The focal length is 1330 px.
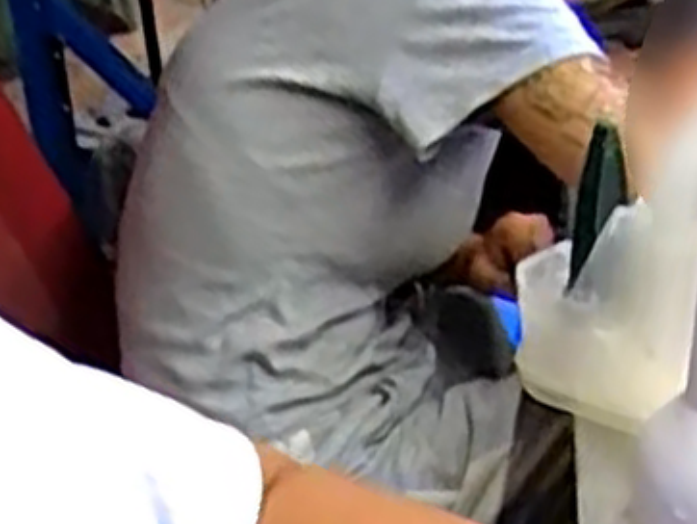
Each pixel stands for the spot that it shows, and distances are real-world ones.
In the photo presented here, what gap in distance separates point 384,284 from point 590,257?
0.340 metres

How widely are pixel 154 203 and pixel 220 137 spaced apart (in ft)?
0.288

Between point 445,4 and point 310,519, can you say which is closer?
point 310,519

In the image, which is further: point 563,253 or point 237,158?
point 237,158

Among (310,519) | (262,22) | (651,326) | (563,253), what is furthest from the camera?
(262,22)

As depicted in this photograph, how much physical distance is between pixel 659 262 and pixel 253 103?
1.287 ft

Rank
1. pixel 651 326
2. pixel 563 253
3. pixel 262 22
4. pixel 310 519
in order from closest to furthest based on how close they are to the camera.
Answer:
pixel 310 519
pixel 651 326
pixel 563 253
pixel 262 22

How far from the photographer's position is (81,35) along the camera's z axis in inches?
69.58

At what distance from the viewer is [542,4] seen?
0.875m

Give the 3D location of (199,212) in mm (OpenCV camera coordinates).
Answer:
(-107, -35, 967)

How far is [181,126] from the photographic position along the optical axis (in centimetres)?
97.1

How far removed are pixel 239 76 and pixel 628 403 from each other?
0.415 meters

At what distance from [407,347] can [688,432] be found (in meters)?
0.495

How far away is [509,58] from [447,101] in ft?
0.168

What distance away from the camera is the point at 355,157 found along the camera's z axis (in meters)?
0.961

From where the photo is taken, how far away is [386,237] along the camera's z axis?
0.999 metres

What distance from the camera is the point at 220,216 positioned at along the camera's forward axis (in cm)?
96.1

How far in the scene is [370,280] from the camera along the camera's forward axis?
1024 mm

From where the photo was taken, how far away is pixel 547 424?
0.750 metres

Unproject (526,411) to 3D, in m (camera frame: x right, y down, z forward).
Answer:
(0.102, 0.086, 0.761)

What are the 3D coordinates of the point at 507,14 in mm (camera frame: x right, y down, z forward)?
(105, -164, 880)

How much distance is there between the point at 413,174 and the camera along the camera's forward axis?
948mm

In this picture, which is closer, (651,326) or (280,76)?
(651,326)
